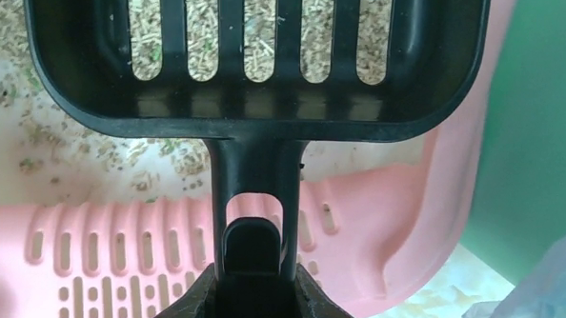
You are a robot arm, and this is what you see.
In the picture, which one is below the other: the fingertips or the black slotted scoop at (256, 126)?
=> In the picture, the fingertips are below the black slotted scoop at (256, 126).
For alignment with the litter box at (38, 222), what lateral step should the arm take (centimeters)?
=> Roughly 10.1 cm to the left.
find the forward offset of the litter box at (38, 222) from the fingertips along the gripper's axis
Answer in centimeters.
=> Approximately 3.7 cm.
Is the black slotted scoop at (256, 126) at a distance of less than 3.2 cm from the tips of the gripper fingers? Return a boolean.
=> False
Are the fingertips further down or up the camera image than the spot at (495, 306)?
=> The fingertips are further up in the camera image.
